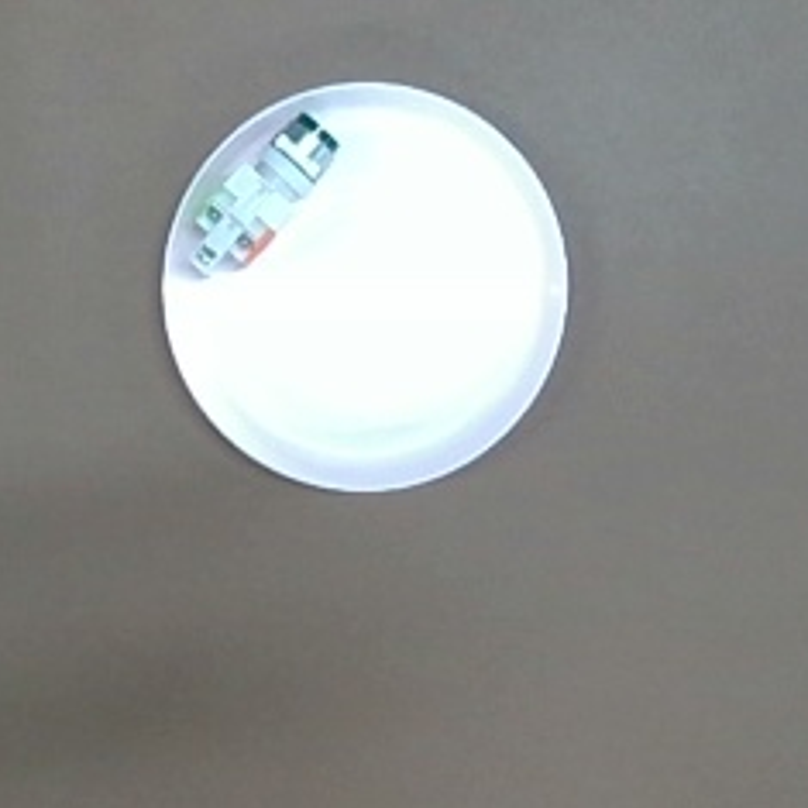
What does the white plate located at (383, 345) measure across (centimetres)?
18.4 centimetres
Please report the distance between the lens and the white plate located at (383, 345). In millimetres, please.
620 millimetres
